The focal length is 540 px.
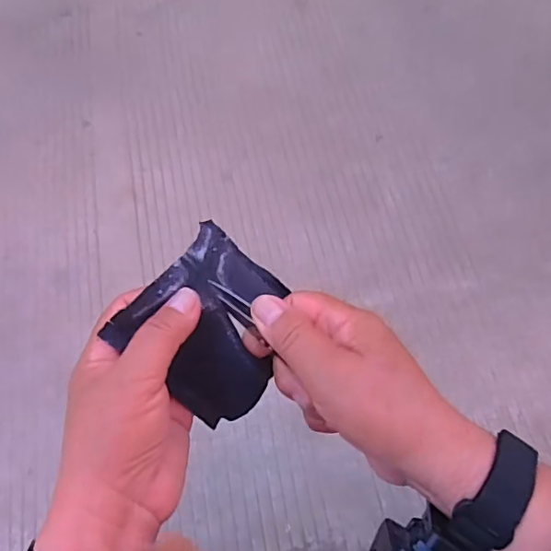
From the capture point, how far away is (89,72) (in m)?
1.268

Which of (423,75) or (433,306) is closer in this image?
(433,306)

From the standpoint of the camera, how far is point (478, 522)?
265 millimetres

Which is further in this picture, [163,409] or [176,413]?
[176,413]

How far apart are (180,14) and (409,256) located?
2.867 ft

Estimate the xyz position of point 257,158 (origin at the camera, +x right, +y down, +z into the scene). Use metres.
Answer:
(-0.039, -0.257, 1.181)

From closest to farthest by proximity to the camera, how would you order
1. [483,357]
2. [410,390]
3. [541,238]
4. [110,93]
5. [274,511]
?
[410,390] → [274,511] → [483,357] → [541,238] → [110,93]

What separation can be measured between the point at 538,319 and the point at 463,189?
0.309 metres

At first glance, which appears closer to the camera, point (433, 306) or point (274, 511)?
point (274, 511)

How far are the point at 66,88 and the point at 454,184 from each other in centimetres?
89.2

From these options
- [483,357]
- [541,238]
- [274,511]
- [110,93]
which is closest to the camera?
[274,511]

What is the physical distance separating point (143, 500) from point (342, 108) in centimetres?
110.7

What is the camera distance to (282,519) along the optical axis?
0.873m

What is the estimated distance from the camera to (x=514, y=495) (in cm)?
26.1

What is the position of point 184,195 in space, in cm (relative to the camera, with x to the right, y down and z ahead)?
(-19.2, -16.9, 114.6)

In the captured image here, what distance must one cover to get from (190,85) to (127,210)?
1.134ft

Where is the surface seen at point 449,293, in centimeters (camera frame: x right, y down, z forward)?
(33.0, 3.4, 102.7)

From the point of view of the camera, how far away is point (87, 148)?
1176 millimetres

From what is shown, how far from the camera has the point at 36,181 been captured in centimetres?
114.7

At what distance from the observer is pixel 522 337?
3.234ft

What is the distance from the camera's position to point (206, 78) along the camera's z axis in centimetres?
127.9

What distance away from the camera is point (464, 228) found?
1102mm

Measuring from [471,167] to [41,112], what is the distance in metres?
0.951
